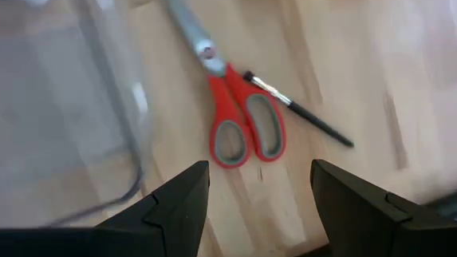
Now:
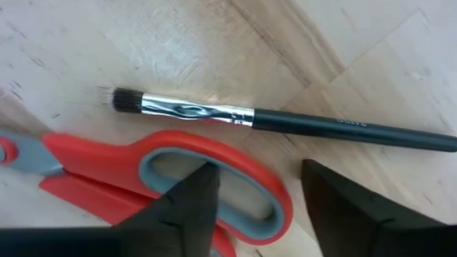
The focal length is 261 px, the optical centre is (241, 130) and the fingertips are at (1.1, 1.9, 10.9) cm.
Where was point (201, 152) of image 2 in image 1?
[269, 101]
